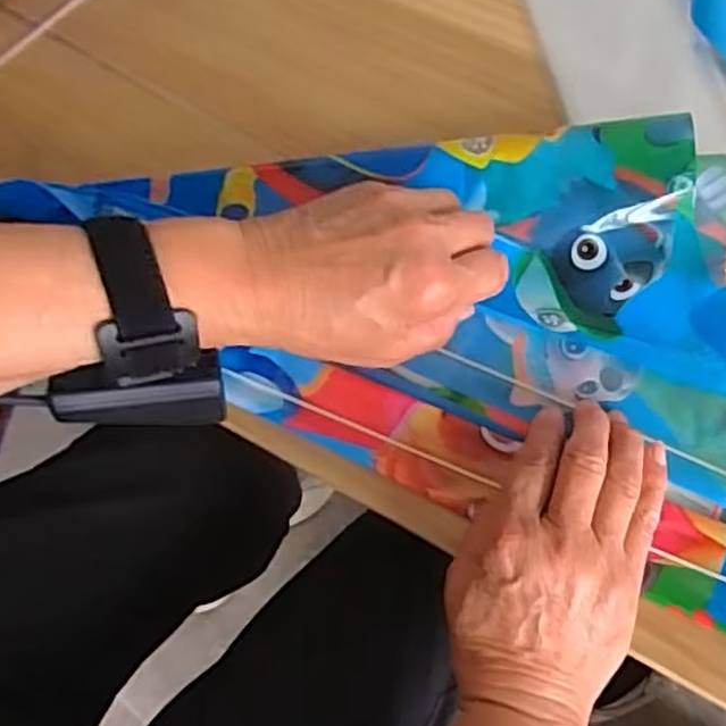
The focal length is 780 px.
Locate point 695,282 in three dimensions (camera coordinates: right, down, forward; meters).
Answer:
(0.171, -0.041, 0.378)

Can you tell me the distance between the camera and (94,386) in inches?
14.77

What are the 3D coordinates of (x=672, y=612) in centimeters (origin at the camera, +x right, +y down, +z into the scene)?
(13.8, 11.3, 31.8)

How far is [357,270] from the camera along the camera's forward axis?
347 millimetres

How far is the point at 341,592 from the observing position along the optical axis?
42.8cm

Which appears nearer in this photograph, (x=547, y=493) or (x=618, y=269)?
(x=547, y=493)

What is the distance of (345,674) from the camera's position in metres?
0.403

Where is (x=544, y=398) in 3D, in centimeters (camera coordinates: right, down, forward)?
(9.2, 1.9, 37.8)

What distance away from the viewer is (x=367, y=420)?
0.393 meters

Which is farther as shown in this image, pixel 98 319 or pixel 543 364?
pixel 543 364

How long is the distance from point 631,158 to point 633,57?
0.311 feet

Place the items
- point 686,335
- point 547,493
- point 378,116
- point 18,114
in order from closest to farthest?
point 547,493 → point 686,335 → point 378,116 → point 18,114

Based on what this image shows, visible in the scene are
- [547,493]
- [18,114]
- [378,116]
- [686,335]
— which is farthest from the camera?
[18,114]

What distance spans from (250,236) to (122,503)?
0.588ft

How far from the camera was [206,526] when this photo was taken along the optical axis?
1.541 ft

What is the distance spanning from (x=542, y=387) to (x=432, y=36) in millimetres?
239

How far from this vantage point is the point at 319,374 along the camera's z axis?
408 mm

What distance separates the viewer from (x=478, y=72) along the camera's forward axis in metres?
0.478

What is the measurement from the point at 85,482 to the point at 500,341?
9.16 inches

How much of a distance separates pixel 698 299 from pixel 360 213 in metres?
0.170

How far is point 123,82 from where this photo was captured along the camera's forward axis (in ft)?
1.752

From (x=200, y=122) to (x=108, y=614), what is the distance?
0.919 ft

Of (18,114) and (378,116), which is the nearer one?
(378,116)
